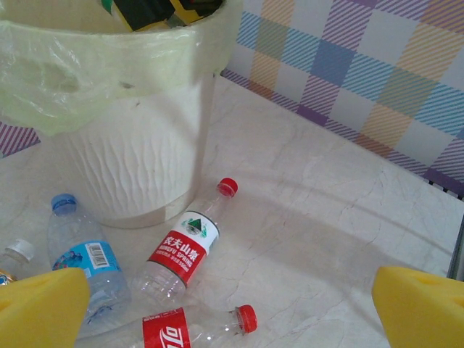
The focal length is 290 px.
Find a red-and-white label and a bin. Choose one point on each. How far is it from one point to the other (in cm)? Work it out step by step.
Red-and-white label: pixel (164, 330), depth ≈ 29.5 cm
Bin: pixel (118, 101), depth ≈ 26.3 cm
Offset in the image plane ≈ 23.3 cm
Depth offset = 29.5 - 26.3 = 3.2 cm
Total distance = sqrt(offset in the image plane^2 + depth offset^2) = sqrt(23.3^2 + 3.2^2) = 23.5 cm
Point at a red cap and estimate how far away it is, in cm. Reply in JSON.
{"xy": [249, 324], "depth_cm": 32.6}
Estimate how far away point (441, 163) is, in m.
0.636
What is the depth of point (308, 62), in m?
0.716
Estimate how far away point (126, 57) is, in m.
0.234
